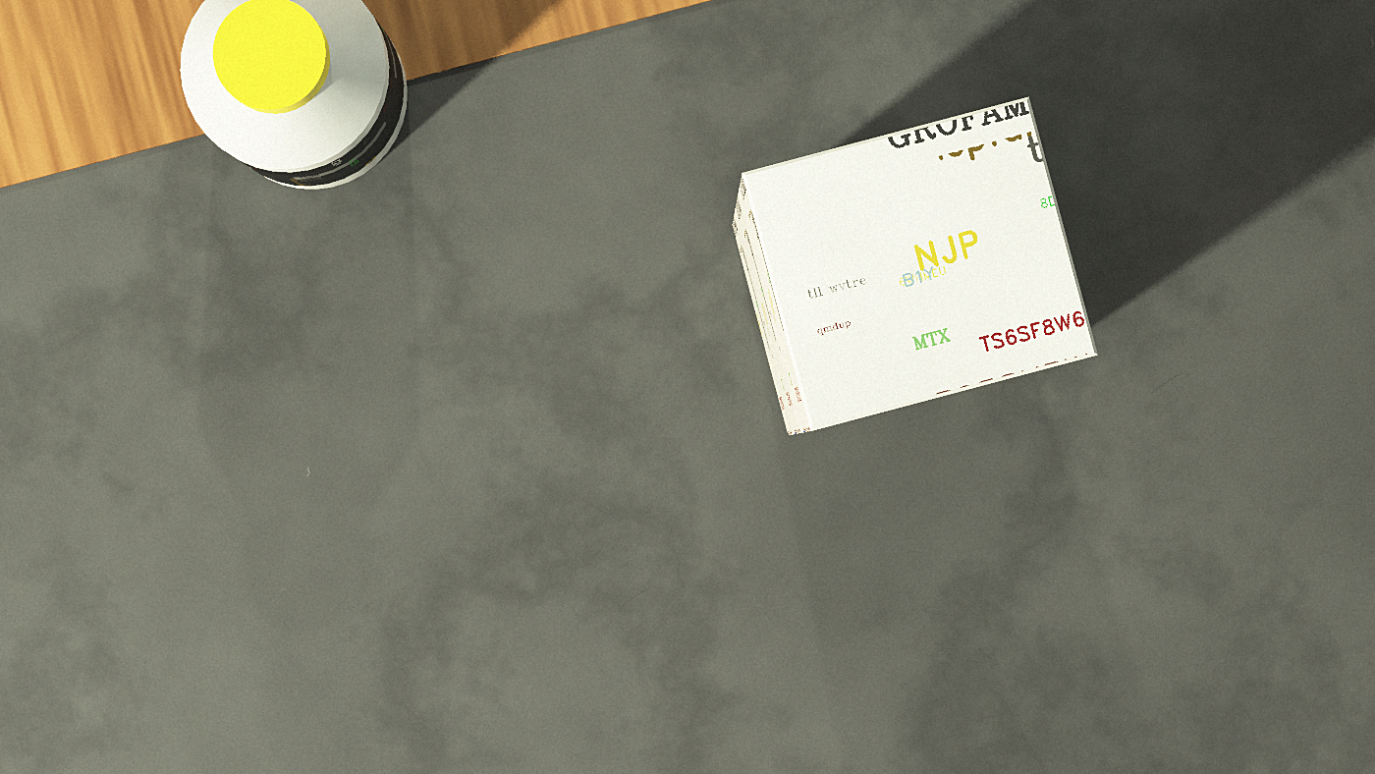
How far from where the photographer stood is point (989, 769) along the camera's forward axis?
114.2cm

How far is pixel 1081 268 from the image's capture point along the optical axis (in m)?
1.145

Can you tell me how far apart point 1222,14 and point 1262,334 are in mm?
95

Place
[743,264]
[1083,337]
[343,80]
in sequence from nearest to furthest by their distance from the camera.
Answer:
[1083,337], [343,80], [743,264]

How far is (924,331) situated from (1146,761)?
0.257 m

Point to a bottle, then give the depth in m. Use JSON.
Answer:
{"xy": [295, 86], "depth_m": 1.027}

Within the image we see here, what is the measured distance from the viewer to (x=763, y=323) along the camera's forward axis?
1.090m

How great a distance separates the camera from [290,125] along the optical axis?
1047 mm

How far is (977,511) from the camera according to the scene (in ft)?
3.752

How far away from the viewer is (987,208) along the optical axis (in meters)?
0.931

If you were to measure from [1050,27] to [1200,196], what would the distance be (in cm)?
6.7

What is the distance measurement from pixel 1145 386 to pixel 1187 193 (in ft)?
0.192

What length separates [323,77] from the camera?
103.4 centimetres

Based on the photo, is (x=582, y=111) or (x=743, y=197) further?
(x=582, y=111)

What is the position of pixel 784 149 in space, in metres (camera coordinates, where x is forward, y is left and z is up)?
(1.145, -0.029, 0.070)

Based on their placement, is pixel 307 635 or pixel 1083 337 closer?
pixel 1083 337

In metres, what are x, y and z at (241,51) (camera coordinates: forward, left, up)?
(1.027, 0.118, 0.089)

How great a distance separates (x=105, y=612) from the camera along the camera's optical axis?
3.750 feet
